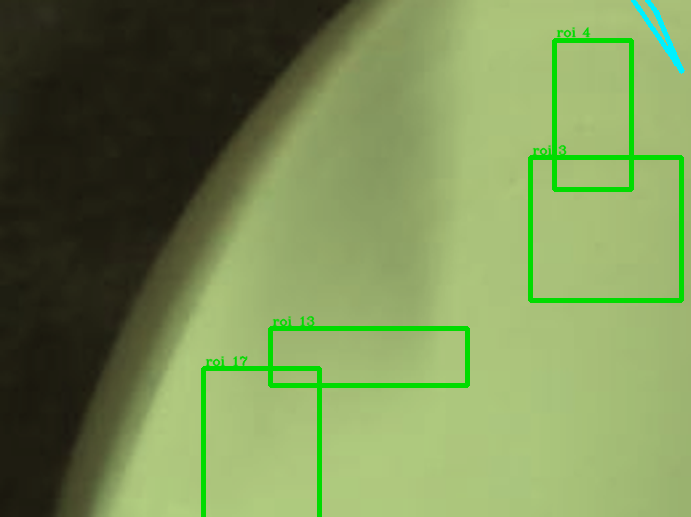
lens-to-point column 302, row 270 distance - 14.1 centimeters
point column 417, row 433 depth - 16.6 centimeters
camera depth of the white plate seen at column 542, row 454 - 18.7 centimeters
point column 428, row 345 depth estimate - 16.4 centimeters
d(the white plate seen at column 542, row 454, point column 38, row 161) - 9.7 centimeters
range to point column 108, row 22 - 12.5 centimeters
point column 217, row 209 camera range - 11.0 centimeters
